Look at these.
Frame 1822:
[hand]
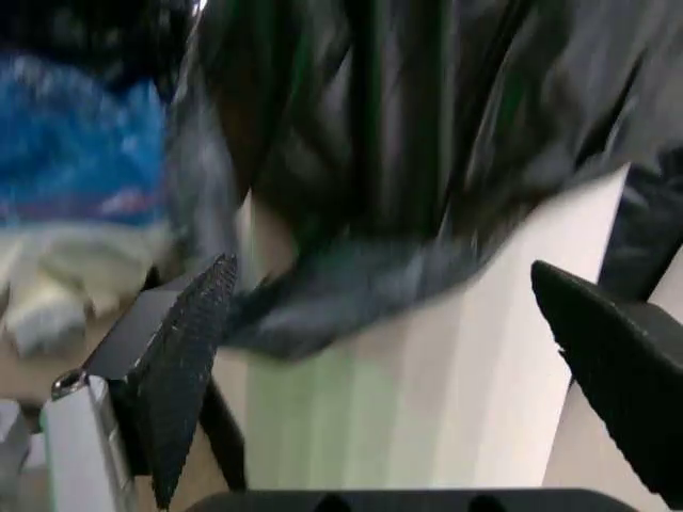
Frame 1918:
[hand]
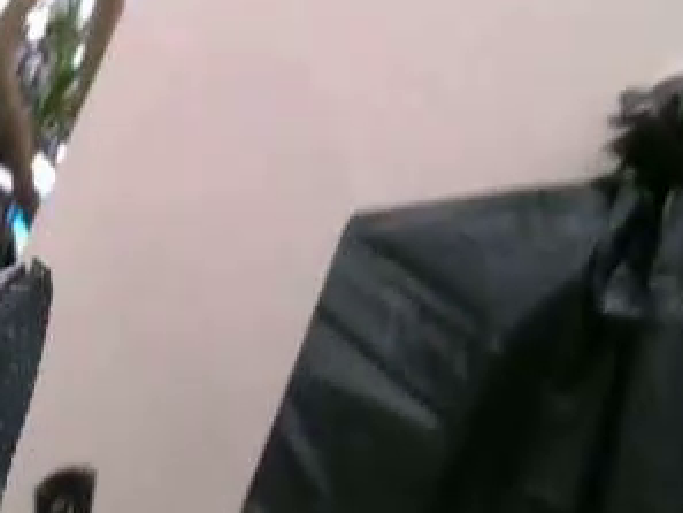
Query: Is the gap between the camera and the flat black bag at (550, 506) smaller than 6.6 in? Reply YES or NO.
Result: NO
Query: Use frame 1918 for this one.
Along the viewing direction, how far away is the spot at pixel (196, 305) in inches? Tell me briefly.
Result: It's 23.6 in away.
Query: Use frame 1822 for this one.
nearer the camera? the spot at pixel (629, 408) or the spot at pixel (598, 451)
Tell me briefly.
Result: Going with the spot at pixel (629, 408).
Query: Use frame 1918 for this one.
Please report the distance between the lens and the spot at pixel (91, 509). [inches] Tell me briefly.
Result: About 22.6 in from the camera.
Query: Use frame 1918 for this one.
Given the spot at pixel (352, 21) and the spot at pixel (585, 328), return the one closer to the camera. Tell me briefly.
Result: Going with the spot at pixel (585, 328).
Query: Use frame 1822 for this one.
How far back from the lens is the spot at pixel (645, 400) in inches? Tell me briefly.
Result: Its depth is about 3.0 in.
